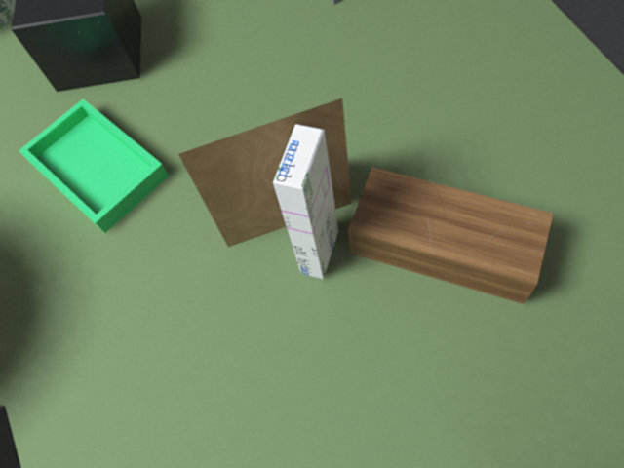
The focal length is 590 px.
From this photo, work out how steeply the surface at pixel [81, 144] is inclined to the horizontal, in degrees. 0
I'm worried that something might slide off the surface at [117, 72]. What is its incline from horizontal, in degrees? 90
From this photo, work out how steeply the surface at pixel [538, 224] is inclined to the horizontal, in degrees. 0
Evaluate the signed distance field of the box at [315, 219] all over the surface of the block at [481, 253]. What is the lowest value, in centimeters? 1.0
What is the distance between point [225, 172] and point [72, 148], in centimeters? 14.4
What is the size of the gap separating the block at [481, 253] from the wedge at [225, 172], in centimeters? 0.9
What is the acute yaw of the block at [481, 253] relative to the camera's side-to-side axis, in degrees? 21
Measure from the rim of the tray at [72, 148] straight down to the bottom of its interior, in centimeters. 0.9
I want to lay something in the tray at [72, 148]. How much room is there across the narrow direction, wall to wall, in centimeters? 4.1
